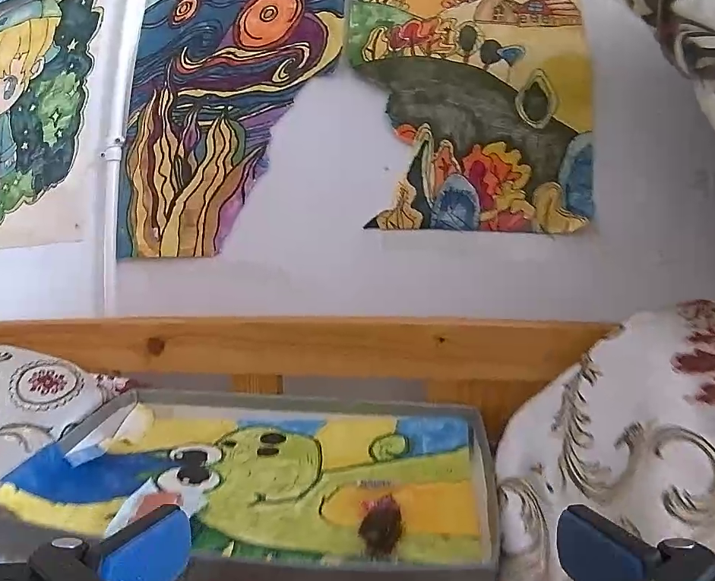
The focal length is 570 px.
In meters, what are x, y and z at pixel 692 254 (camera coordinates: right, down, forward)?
(0.368, -0.051, 0.549)

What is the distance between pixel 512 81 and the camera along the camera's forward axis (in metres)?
0.57

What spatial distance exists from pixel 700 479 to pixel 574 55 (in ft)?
1.58

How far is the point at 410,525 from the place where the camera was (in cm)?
36.0

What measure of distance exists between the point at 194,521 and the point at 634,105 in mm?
595

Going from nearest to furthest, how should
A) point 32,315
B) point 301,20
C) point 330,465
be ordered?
point 330,465
point 301,20
point 32,315

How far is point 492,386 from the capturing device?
511 millimetres

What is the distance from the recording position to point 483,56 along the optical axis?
22.43 inches

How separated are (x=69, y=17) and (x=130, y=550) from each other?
2.548ft

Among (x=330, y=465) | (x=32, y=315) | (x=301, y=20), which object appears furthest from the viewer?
(x=32, y=315)

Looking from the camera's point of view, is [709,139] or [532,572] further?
[709,139]

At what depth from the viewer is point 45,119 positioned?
64.1 centimetres

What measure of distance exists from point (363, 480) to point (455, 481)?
0.246ft

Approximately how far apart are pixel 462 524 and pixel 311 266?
12.99 inches

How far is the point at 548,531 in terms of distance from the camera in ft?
1.04

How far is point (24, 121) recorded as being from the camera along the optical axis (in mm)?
646

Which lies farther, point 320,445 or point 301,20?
point 301,20

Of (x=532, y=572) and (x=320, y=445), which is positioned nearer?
(x=532, y=572)

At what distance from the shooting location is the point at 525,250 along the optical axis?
576 mm

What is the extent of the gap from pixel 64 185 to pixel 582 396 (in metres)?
0.63

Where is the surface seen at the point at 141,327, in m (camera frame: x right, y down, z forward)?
(-0.224, 0.034, 0.558)

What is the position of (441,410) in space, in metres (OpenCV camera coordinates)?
(0.078, 0.111, 0.516)

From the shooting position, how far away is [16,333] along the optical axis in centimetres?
57.5
